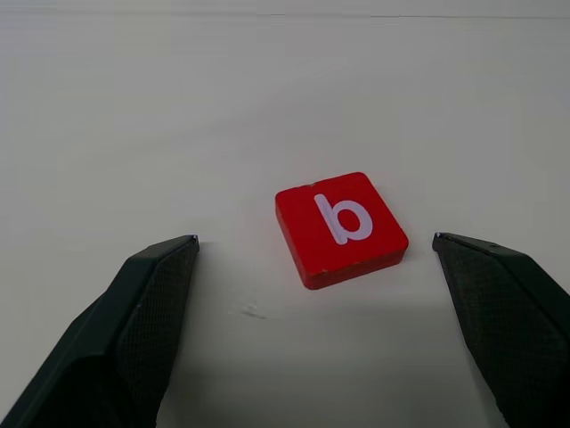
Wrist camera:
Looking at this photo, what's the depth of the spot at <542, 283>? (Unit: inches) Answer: That's 2.6 in.
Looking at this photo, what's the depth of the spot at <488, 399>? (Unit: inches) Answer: That's 3.2 in.
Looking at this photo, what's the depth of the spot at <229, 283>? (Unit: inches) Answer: That's 3.9 in.
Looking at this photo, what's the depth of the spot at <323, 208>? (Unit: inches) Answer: That's 3.9 in.
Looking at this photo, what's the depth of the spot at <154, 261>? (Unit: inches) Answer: That's 2.9 in.
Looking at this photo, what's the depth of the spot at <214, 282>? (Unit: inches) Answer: That's 3.9 in.
